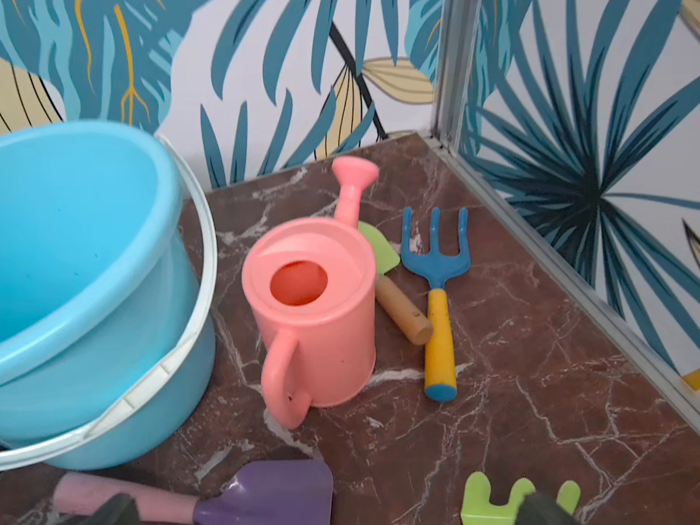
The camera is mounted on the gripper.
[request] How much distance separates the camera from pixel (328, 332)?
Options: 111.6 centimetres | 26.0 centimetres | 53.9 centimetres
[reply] 26.0 centimetres
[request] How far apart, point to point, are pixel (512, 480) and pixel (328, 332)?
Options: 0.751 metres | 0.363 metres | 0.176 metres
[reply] 0.176 metres
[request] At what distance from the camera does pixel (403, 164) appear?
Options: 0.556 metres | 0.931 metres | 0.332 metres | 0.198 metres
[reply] 0.556 metres
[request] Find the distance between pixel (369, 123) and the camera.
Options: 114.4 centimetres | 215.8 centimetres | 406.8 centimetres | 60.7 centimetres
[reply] 60.7 centimetres
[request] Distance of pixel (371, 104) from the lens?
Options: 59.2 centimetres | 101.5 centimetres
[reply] 59.2 centimetres
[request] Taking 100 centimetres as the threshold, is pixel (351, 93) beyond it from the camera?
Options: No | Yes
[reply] No
